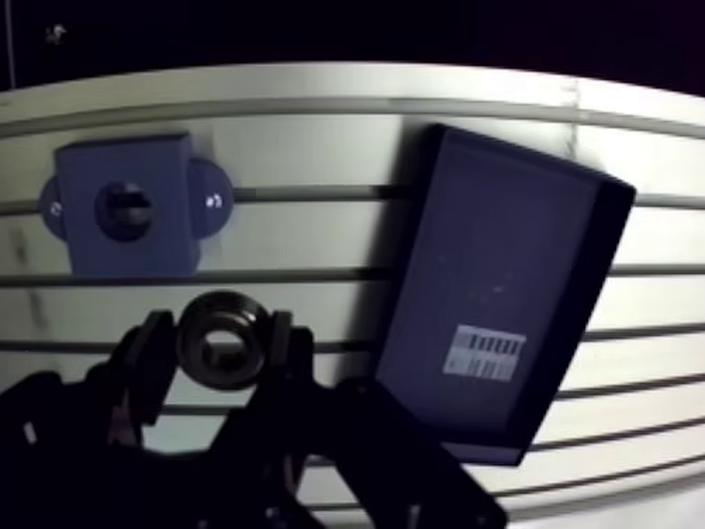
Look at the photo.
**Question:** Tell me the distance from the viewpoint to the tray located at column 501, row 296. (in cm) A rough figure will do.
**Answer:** 33 centimetres

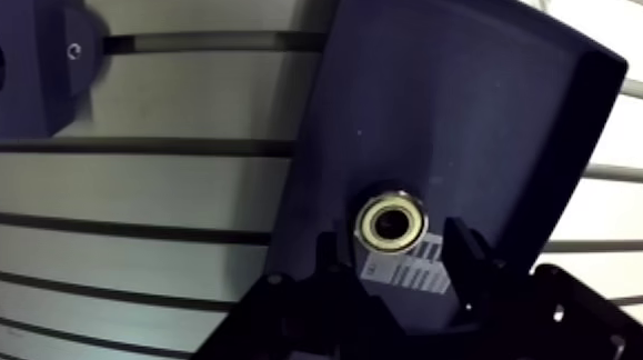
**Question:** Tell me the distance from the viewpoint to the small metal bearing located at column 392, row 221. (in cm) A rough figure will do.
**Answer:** 20 centimetres

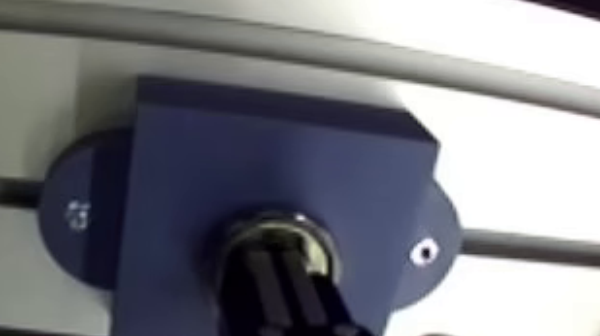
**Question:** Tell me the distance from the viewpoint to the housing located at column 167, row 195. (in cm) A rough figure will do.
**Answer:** 18 centimetres

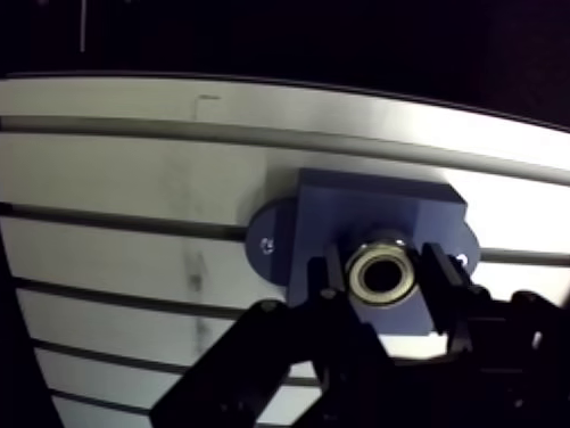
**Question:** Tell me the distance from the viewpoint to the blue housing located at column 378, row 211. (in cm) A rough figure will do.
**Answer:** 18 centimetres

